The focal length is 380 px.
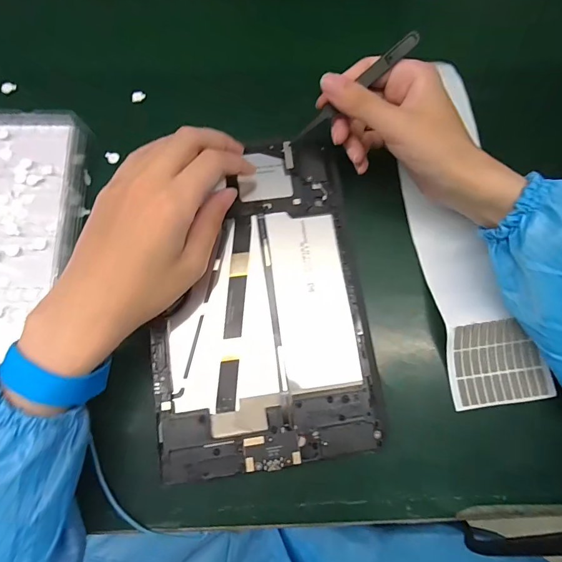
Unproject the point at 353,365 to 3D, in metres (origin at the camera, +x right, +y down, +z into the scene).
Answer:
(0.052, 0.061, 0.270)

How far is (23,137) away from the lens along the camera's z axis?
1.014 feet

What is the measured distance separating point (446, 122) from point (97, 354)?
27.0cm

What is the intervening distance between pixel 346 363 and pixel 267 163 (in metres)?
0.172

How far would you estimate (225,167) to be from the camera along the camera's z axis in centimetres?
24.6

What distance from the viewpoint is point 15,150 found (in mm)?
308

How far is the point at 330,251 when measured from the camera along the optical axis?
291 mm

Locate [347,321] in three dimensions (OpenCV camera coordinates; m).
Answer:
(0.049, 0.030, 0.278)

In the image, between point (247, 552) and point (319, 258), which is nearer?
point (319, 258)

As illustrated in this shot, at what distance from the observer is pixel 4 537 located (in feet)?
0.650

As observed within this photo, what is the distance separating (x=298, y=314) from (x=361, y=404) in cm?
7.7

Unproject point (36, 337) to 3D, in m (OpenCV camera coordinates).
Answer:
(-0.140, 0.032, 0.218)

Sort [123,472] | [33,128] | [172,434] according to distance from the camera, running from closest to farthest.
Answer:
[172,434] < [123,472] < [33,128]

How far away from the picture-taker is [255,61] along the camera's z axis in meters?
0.757

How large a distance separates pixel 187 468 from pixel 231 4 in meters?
0.757

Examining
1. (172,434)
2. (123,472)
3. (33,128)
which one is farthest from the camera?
(33,128)

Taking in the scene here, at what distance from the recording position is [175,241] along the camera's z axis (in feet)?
0.745

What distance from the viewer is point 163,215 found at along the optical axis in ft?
0.719

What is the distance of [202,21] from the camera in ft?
2.297

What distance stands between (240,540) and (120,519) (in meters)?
0.139

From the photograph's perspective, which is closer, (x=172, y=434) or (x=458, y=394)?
(x=172, y=434)

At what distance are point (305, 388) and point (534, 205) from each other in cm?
19.6
